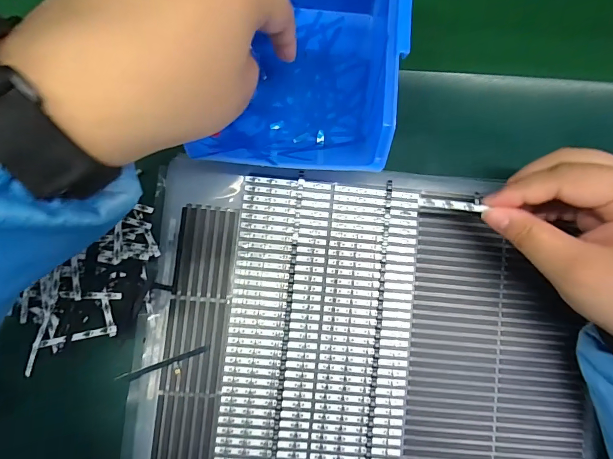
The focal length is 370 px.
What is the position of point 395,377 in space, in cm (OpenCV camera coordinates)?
(6.1, 10.1, 24.4)

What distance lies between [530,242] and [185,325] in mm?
221

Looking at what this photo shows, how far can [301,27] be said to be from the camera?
0.927 feet

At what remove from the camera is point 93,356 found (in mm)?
252

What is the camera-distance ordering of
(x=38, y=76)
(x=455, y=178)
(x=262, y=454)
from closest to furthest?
1. (x=38, y=76)
2. (x=262, y=454)
3. (x=455, y=178)

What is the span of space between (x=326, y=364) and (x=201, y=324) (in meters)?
0.088

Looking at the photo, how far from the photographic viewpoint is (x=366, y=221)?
0.259 meters

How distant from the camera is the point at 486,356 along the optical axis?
0.246 m

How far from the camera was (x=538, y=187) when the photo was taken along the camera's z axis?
0.202 m

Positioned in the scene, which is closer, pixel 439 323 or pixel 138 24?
pixel 138 24

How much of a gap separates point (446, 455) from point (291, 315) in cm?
14.2

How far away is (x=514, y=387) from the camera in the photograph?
243 mm

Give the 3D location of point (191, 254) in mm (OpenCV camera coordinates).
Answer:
(-77, 17, 257)

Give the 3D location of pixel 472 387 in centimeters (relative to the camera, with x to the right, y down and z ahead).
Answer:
(11.5, 11.0, 24.4)

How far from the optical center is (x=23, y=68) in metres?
0.133

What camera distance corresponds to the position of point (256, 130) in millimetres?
272

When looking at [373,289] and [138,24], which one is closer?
[138,24]

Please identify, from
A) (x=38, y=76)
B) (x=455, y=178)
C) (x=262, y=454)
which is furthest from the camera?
(x=455, y=178)

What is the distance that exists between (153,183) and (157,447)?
17.7 cm

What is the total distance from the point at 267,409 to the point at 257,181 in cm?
15.5

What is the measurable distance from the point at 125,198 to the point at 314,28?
0.192 meters

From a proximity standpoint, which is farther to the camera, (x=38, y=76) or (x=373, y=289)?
(x=373, y=289)

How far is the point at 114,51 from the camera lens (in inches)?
5.66
